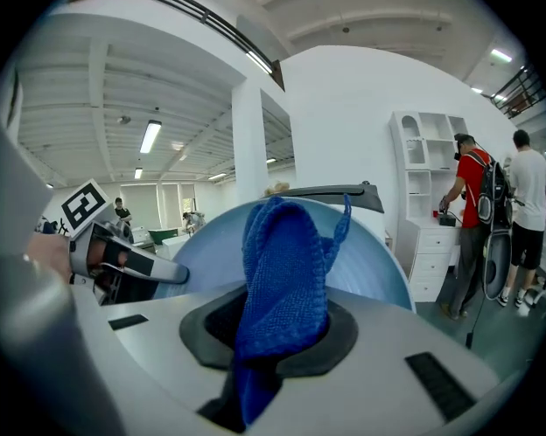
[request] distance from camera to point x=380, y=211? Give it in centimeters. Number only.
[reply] 41
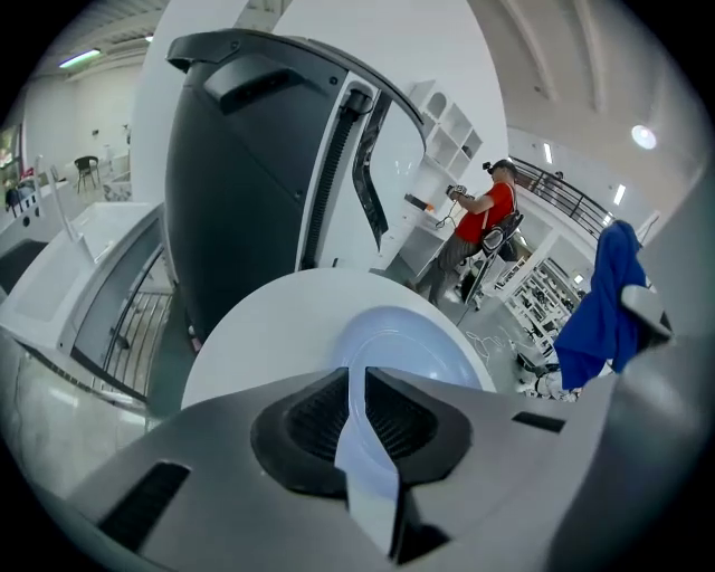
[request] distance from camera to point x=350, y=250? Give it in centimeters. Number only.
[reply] 50
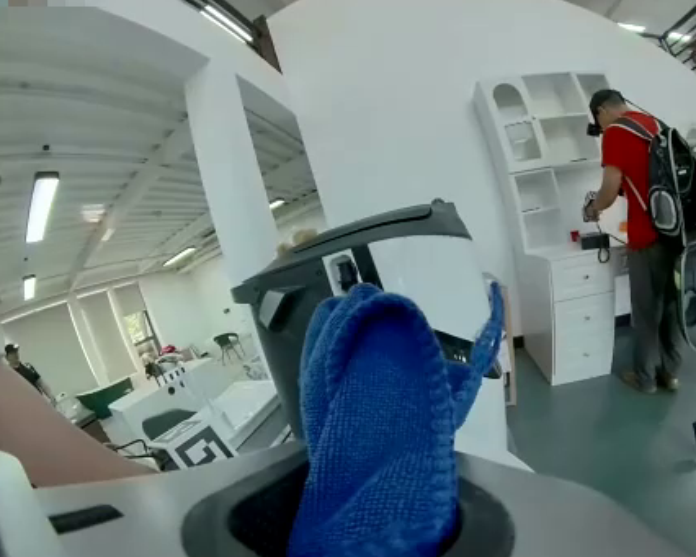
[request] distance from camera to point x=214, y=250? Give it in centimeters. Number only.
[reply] 480
